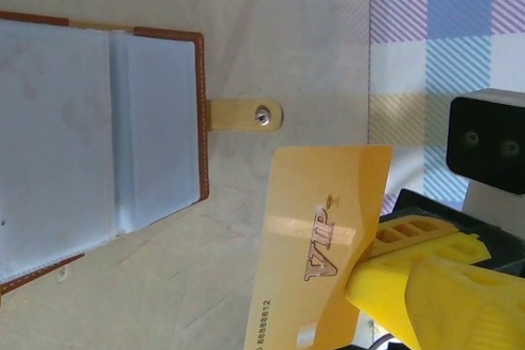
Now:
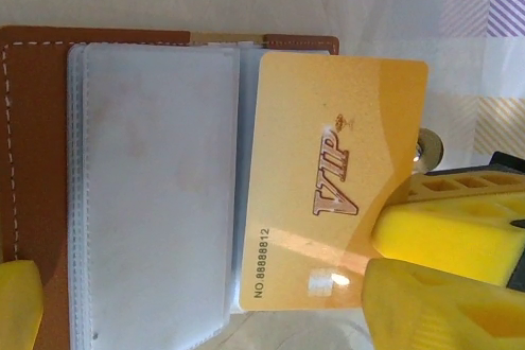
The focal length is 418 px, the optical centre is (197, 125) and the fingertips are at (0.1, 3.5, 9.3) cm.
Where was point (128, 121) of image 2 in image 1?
[22, 73]
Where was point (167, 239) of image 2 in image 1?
[57, 161]
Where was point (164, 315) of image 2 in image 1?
[58, 219]
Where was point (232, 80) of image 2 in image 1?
[104, 53]
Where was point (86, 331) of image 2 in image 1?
out of view
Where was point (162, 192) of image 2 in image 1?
[52, 127]
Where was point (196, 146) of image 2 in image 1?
[77, 98]
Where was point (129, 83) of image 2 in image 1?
[22, 47]
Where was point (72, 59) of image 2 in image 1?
out of view
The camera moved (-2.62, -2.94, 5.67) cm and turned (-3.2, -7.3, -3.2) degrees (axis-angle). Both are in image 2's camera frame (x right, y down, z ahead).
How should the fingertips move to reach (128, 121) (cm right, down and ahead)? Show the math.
Match in image 1: (22, 73)
Lens distortion: small
Corrected for the turn = (22, 73) rotated by (3.2, 7.3, 3.2) degrees = (84, 44)
Shift in y = 44 - 121 = -77 px
Pixels from centre = 44 - 125 = -81 px
Depth = (focal length * move down - pixels from centre * move ahead) / shift = (418 * (-2.94) - (-81) * 5.67) / (-77) = (-1228.92 - (-459.27)) / (-77) = -769.65 / (-77) = 10.0 cm
Right of the camera = (x - centre x) * depth / focal length = (128 - 197) * 10.0 / 418 = -1.7 cm
Down from the camera = (y - centre y) * depth / focal length = (121 - 125) * 10.0 / 418 = -0.1 cm
Offset = (right, down, depth) - fingertips = (-1.7, -0.1, 10.0) - (0.1, 3.5, 9.3) = (-1.8, -3.6, 0.7) cm
Between the fingers? no
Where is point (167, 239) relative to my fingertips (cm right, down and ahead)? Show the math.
Match in image 1: (57, 161)
Lens distortion: small
Corrected for the turn = (57, 161) rotated by (3.2, 7.3, 3.2) degrees = (113, 131)
Shift in y = 131 - 239 = -108 px
Pixels from centre = 131 - 125 = 6 px
Depth = (focal length * move down - pixels from centre * move ahead) / shift = (418 * (-2.94) - 6 * 5.67) / (-108) = (-1228.92 - 34.02) / (-108) = -1262.94 / (-108) = 11.7 cm
Right of the camera = (x - centre x) * depth / focal length = (167 - 197) * 11.7 / 418 = -0.8 cm
Down from the camera = (y - centre y) * depth / focal length = (239 - 125) * 11.7 / 418 = 3.2 cm
Offset = (right, down, depth) - fingertips = (-0.8, 3.2, 11.7) - (0.1, 3.5, 9.3) = (-0.9, -0.3, 2.4) cm
Between the fingers? no
